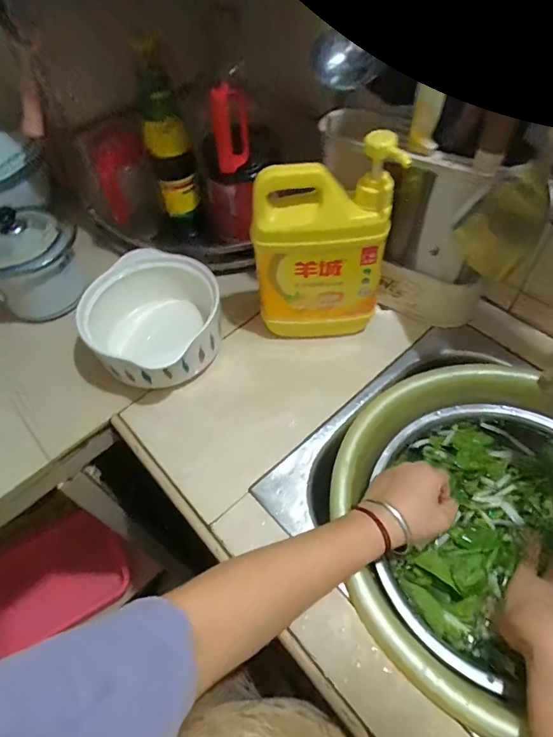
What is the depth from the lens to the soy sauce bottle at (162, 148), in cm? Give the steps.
Opposite edges: (133, 39), (197, 235)
Physical size parallel to the image plane ≈ 28.5 cm
Size in the image = √((197 − 133)² + (235 − 39)²) = 206 px
Focal length ≈ 430 px
Distance = focal length × physical size / size in the image = 430 × 28.5 / 206 = 59.5 cm
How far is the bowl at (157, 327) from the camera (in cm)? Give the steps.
Opposite edges: (75, 318), (220, 318)
Physical size parallel to the image plane ≈ 18.6 cm
Size in the image = 220 − 75 = 145 px
Distance = focal length × physical size / size in the image = 430 × 18.6 / 145 = 55.2 cm
